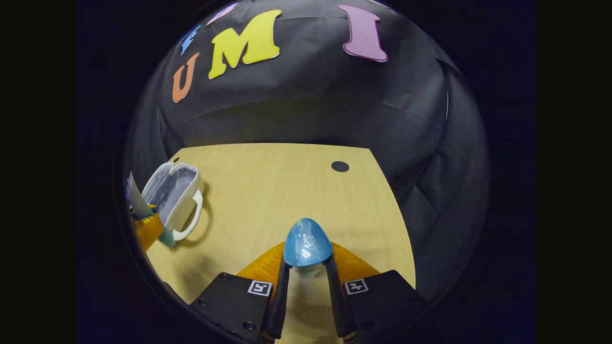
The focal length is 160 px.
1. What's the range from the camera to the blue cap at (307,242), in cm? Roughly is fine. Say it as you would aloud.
eleven centimetres
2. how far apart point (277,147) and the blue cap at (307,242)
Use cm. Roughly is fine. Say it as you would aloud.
forty-eight centimetres
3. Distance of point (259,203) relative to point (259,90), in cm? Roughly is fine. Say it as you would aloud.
forty-two centimetres
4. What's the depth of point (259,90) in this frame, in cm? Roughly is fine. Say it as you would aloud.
forty-two centimetres
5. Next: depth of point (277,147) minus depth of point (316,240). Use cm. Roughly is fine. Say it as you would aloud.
forty-three centimetres
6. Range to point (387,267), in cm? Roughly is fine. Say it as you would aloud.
twenty centimetres
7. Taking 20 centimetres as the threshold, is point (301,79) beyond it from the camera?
yes
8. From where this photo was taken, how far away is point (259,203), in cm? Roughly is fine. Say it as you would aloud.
thirty-three centimetres
